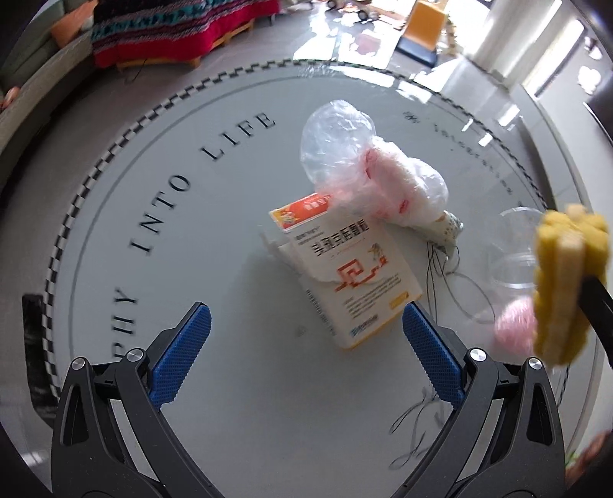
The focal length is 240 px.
Q: Please report the distance between the lens and the box.
A: approx. 14.0 cm
